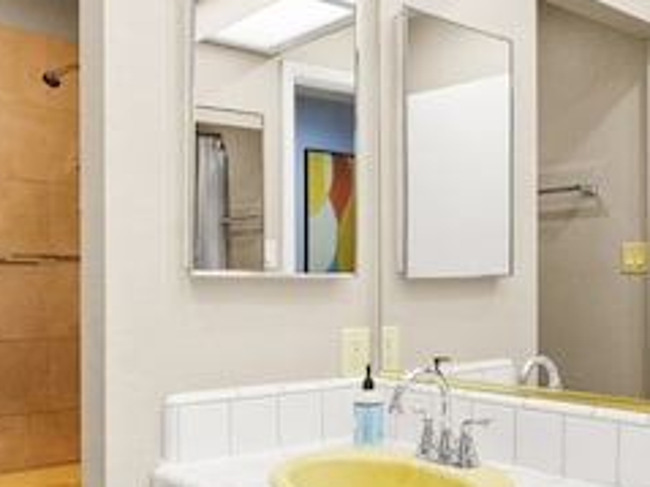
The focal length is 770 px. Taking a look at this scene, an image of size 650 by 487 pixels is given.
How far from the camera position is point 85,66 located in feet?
5.49

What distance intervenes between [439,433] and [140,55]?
987 mm

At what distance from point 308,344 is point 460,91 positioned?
0.71 metres

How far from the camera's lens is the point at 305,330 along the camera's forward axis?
1.86 m

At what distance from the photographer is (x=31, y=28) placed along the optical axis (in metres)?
3.36

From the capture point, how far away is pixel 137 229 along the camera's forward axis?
1.62m

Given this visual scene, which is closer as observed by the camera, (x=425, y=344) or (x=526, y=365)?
(x=526, y=365)

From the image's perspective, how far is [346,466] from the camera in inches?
63.1

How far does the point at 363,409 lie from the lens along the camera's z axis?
1743 millimetres

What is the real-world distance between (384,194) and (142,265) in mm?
651

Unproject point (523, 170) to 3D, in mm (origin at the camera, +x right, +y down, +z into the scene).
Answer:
(437, -157, 1638)

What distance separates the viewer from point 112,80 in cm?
161

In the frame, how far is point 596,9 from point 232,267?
36.4 inches

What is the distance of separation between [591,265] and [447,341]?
46 centimetres

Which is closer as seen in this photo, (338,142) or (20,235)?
(338,142)

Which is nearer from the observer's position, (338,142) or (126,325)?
(126,325)

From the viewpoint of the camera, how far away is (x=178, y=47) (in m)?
1.69

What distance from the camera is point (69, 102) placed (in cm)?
342

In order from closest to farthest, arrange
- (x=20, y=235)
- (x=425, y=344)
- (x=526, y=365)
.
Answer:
1. (x=526, y=365)
2. (x=425, y=344)
3. (x=20, y=235)

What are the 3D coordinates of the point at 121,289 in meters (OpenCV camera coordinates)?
(-0.40, 0.10, 1.59)

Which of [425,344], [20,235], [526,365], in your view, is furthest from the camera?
[20,235]

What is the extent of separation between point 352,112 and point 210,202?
1.49 feet

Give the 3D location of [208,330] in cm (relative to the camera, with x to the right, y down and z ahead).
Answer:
(-24, 19, 171)
